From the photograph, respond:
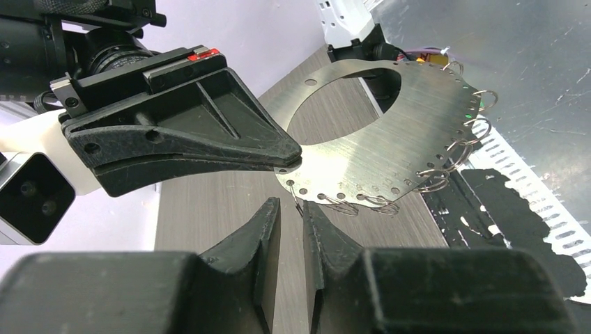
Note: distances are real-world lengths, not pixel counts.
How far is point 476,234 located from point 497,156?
0.111 metres

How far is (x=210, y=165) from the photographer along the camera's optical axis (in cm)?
17.5

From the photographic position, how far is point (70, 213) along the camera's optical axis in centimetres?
75.8

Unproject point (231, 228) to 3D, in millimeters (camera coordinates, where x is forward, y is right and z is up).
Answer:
(677, -143, -134)

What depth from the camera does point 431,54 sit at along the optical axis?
1.748ft

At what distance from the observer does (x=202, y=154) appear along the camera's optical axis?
0.169 metres

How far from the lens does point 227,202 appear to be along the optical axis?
0.729m

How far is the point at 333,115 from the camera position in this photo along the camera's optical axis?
63.1 centimetres

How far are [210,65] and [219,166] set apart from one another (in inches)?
2.54

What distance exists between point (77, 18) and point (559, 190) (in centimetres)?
49.3

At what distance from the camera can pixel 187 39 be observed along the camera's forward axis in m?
0.722

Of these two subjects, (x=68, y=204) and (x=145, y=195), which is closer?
(x=68, y=204)

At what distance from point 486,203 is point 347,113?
0.309 metres

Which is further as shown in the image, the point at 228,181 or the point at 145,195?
the point at 145,195

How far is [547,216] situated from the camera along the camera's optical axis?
33.9cm

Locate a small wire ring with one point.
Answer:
[298,200]

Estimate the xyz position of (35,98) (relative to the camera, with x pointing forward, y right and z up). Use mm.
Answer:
(202, -176, 48)

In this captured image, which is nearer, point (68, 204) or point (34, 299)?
point (34, 299)
